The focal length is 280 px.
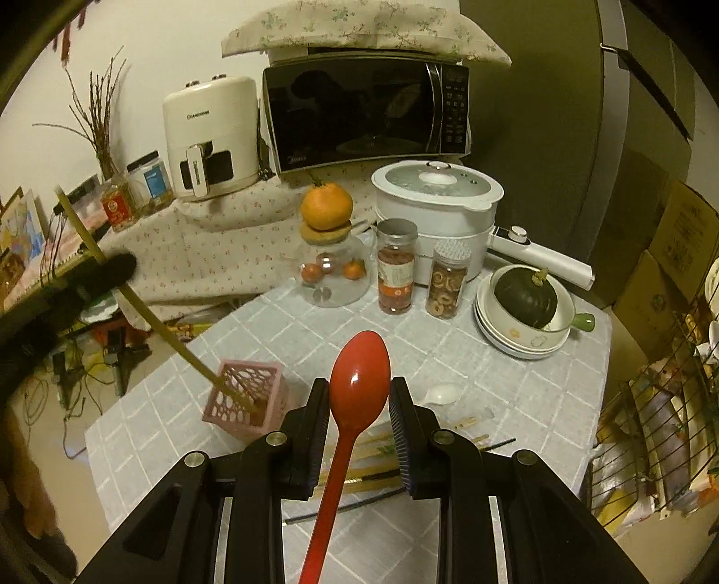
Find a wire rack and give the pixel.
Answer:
(651,426)

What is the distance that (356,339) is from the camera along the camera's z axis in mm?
127

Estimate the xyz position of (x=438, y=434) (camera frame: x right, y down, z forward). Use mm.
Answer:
(24, 36, 78)

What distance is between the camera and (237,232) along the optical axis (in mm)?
611

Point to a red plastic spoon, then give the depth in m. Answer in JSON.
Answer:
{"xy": [354, 404], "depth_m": 0.113}

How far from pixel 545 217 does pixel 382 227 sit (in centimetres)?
50.9

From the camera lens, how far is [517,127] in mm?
533

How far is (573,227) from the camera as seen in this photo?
1.614ft

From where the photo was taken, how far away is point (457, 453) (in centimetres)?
6.9

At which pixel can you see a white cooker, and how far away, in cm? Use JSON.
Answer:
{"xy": [438, 197], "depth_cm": 36.8}

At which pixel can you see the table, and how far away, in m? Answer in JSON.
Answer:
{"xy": [516, 391], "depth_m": 0.340}

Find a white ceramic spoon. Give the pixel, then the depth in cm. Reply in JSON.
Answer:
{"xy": [443, 393], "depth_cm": 34.2}

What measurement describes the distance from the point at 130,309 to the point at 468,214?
0.864m

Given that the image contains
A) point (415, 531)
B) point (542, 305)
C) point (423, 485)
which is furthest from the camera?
point (542, 305)

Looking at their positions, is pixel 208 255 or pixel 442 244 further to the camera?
pixel 208 255

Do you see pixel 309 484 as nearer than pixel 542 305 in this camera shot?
Yes

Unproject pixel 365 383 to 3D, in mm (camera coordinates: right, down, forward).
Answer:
(2, 29, 115)

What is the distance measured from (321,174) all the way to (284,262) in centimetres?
23.9

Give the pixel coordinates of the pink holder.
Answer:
(245,399)

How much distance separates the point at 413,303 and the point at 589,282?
326mm

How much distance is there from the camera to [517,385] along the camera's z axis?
0.346 m

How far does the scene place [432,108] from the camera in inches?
18.41

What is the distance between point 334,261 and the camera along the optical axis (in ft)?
1.423
